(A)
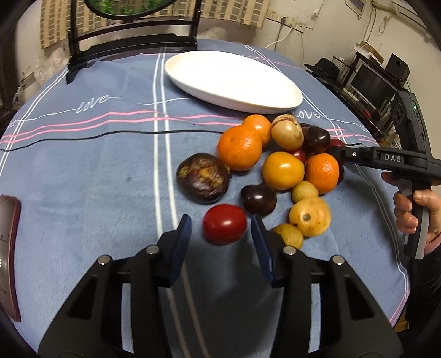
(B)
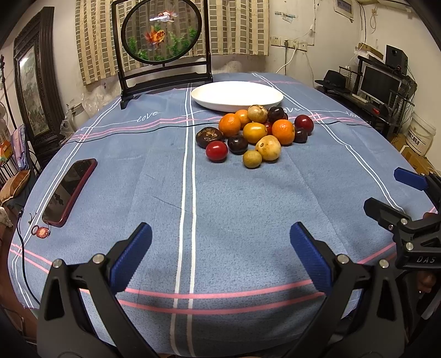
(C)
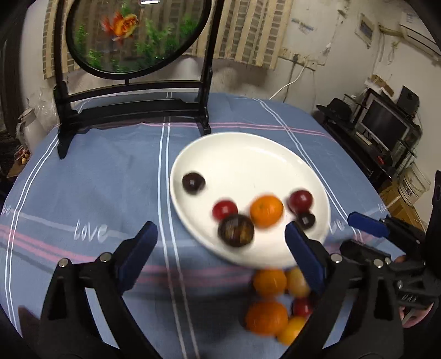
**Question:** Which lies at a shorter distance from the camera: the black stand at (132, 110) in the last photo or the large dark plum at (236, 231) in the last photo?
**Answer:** the large dark plum

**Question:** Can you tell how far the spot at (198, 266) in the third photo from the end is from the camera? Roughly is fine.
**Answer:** 4 in

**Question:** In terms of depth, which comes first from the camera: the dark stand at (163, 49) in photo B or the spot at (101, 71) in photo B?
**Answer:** the dark stand at (163, 49) in photo B

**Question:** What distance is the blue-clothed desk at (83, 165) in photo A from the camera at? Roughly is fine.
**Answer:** 5 in

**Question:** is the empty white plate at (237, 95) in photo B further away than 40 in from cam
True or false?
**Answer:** false

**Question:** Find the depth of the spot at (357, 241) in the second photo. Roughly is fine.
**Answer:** 5 in

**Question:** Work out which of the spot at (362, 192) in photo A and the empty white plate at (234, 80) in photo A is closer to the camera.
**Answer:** the spot at (362, 192) in photo A

